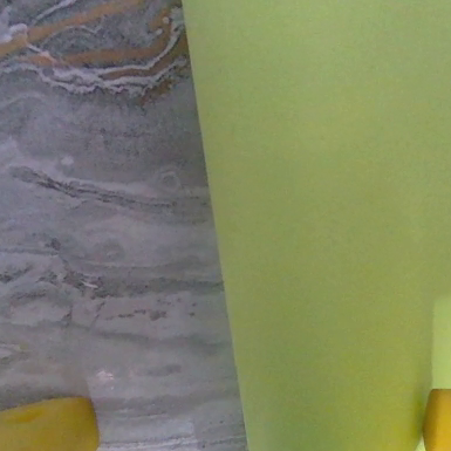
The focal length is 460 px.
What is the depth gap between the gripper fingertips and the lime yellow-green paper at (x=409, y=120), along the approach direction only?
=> 1.6 cm
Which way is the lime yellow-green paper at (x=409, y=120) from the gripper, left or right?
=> right
